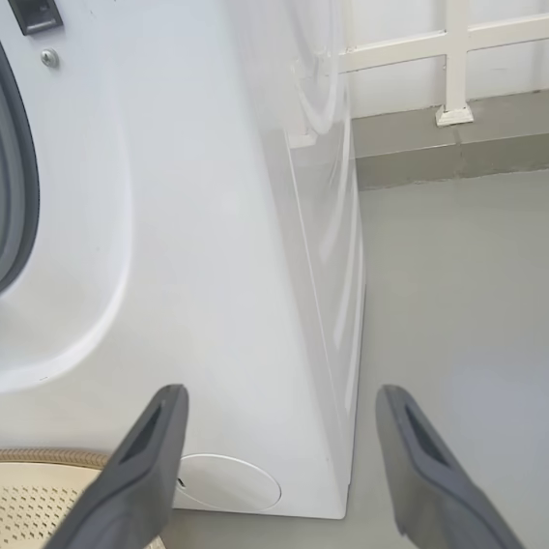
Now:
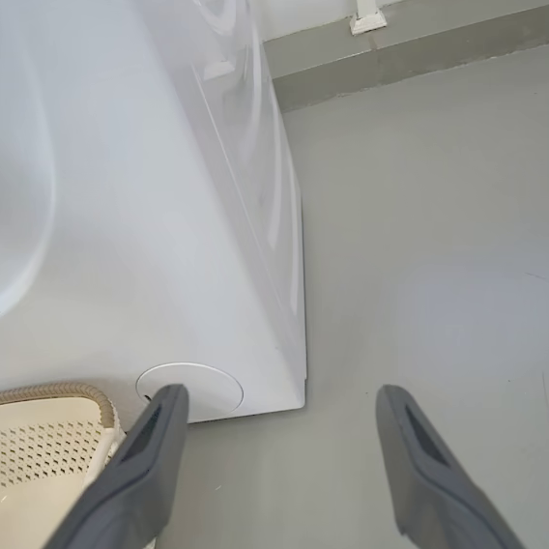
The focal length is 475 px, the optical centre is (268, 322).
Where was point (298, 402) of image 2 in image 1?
[339, 512]
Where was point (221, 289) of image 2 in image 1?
[283, 393]
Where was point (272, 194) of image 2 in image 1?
[345, 289]
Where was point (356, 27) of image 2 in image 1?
[442, 119]
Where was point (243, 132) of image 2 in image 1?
[329, 229]
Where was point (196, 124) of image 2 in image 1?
[292, 230]
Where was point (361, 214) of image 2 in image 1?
[426, 309]
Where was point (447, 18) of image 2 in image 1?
[537, 122]
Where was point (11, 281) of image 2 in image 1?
[66, 347]
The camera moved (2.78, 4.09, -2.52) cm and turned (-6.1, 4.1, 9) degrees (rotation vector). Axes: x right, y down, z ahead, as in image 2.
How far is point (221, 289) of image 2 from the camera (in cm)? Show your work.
Match in image 1: (283, 393)
Lens distortion: small
Corrected for the turn = (283, 393) rotated by (6.1, -4.1, -9) degrees = (256, 342)
Shift in y = 342 − 289 = 53 px
Pixels from centre = 342 − 322 = 20 px
Depth = (focal length × move down − pixels from centre × move ahead) ÷ shift = (475 × 4.09 − 20 × (-2.52)) ÷ 53 = (1942.75 − (-50.4)) ÷ 53 = 1993.15 ÷ 53 = 37.6 cm
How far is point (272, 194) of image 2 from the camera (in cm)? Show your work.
Match in image 1: (345, 289)
Lens distortion: small
Corrected for the turn = (345, 289) rotated by (6.1, -4.1, -9) degrees = (301, 229)
Shift in y = 229 − 194 = 35 px
Pixels from centre = 229 − 322 = -93 px
Depth = (focal length × move down − pixels from centre × move ahead) ÷ shift = (475 × 4.09 − (-93) × (-2.52)) ÷ 35 = (1942.75 − 234.36) ÷ 35 = 1708.39 ÷ 35 = 48.8 cm
